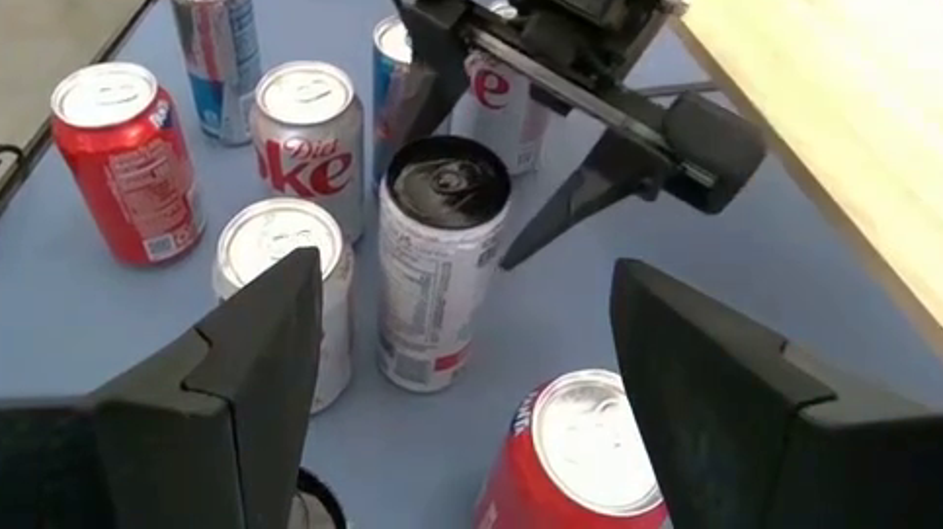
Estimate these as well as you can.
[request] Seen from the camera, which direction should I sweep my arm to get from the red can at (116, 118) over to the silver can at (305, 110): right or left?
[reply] right
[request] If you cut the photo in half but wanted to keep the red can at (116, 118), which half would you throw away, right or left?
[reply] right
